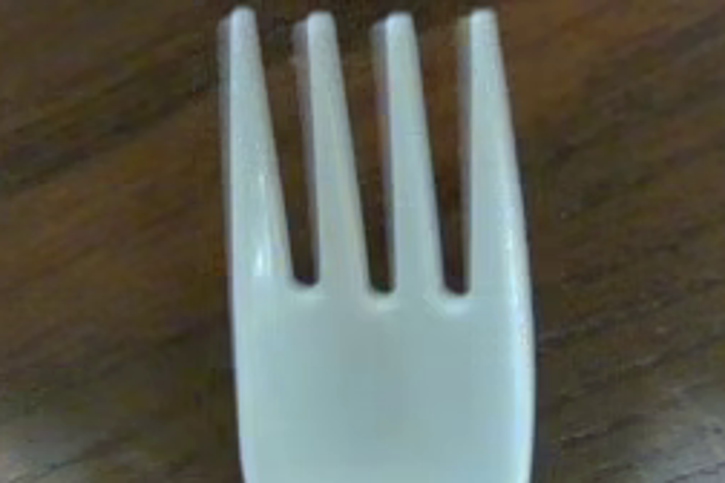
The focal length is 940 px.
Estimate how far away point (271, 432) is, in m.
0.09
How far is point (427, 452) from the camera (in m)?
0.09
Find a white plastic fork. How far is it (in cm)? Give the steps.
Pixel: (386, 375)
Endpoints: (239, 433), (529, 421)
Size in pixels = sqrt((529 - 239)^2 + (433 - 421)^2) = 290 px
Physical size ≈ 2.7 cm
Depth = focal length * physical size / size in pixels = 940 * 2.7 / 290 = 8.8 cm
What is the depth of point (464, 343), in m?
0.08
